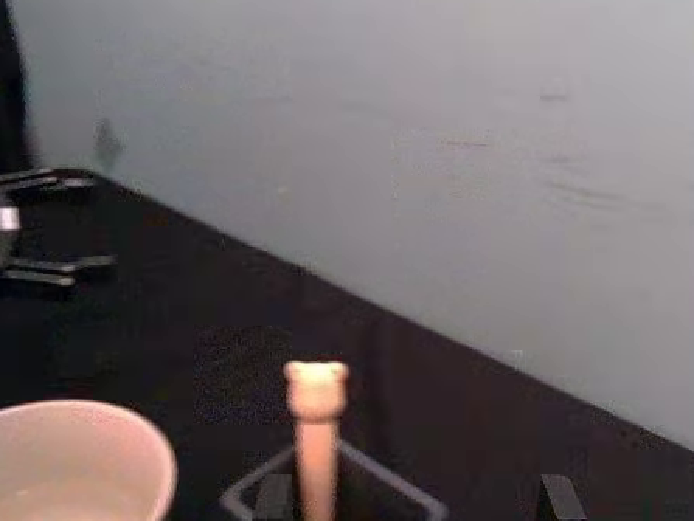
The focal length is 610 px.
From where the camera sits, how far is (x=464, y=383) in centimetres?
47.6

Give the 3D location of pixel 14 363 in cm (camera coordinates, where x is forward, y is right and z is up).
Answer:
(48.4, -25.6, -8.1)

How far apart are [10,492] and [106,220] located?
457 millimetres

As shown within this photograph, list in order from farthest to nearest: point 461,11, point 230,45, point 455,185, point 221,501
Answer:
1. point 230,45
2. point 455,185
3. point 461,11
4. point 221,501

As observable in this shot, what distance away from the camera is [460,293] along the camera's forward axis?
1.732 ft

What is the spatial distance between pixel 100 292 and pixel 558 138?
0.429 metres

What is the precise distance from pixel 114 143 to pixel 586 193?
0.643 m

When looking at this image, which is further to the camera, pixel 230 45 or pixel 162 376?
pixel 230 45

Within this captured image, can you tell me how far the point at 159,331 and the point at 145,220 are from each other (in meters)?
0.249

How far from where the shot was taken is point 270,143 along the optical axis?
0.636m

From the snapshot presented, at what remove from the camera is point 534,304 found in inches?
18.93

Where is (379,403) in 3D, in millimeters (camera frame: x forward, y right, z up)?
(453, 25, -108)

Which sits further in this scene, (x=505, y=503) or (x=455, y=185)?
(x=455, y=185)

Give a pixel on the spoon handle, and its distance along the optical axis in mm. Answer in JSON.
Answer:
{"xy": [314, 456], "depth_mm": 226}

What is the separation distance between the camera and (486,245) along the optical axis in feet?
1.631

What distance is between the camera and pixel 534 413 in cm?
44.5

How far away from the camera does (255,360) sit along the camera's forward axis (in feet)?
1.641

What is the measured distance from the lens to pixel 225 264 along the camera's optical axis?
2.140ft
